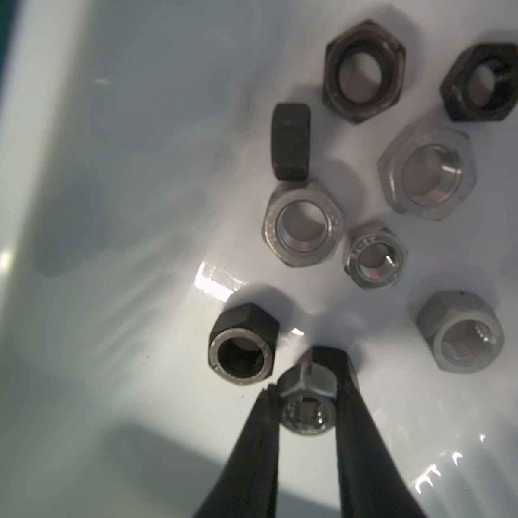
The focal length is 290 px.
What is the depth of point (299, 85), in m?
0.09
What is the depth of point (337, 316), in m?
0.11
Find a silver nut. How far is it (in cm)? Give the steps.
Pixel: (459, 326)
Edge pixels: (441, 292), (481, 369)
Apparent size = sqrt((481 - 441)**2 + (369 - 292)**2) = 87 px
True size ~ 2.9 cm
Distance = focal length * true size / apparent size = 290 * 2.9 / 87 = 9.7 cm
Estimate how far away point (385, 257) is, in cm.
9.8
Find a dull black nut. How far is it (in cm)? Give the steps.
Pixel: (292, 114)
Edge pixels: (271, 141), (309, 142)
Apparent size = sqrt((309 - 271)**2 + (142 - 141)**2) = 38 px
True size ~ 1.1 cm
Distance = focal length * true size / apparent size = 290 * 1.1 / 38 = 8.4 cm
